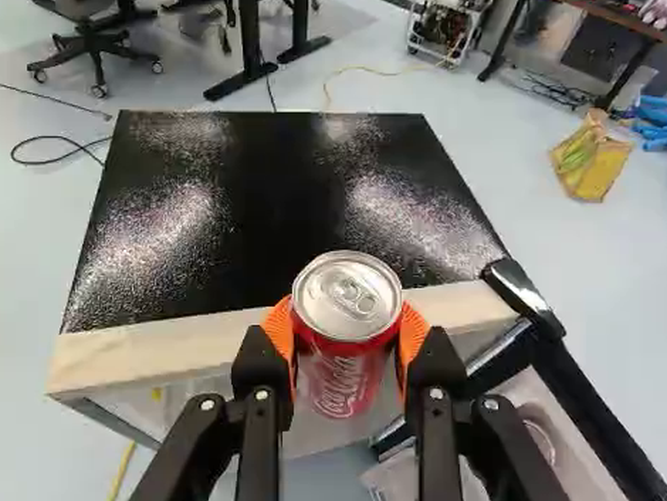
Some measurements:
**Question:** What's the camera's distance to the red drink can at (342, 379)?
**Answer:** 18.5 centimetres

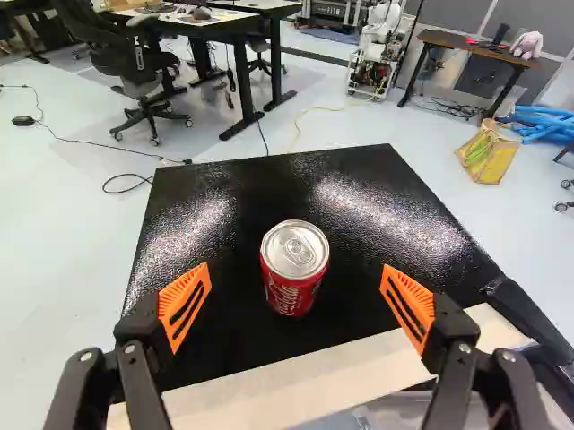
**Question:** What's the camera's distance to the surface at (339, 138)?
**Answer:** 198.9 centimetres

